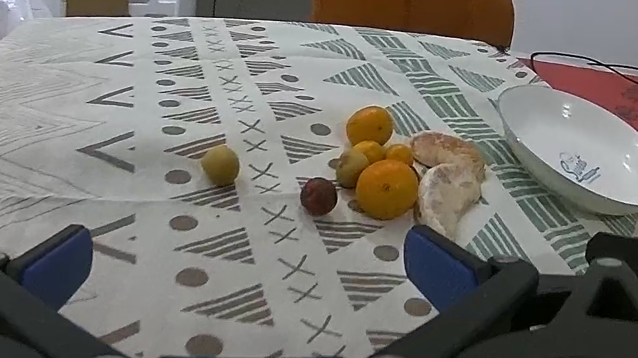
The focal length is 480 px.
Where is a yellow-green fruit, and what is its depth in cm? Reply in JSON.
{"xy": [220, 163], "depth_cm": 32.8}
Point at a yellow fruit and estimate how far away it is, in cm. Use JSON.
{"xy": [388, 186], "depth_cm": 30.3}
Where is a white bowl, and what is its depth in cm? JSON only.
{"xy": [591, 157], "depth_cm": 40.5}
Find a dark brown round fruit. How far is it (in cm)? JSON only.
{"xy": [317, 192], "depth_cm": 31.2}
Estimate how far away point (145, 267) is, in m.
0.261
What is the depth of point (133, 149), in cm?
34.8
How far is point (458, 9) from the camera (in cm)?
91.8
